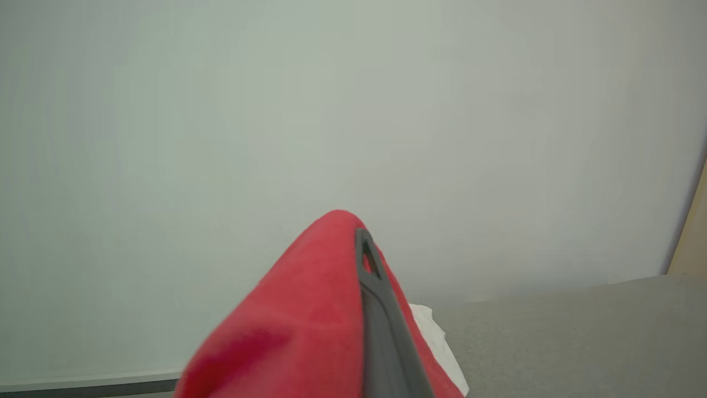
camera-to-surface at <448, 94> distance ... 63.1 cm
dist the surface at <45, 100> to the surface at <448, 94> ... 80.1 cm
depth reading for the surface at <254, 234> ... 62.3 cm
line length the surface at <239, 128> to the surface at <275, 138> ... 7.3 cm
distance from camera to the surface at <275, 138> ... 59.0 cm
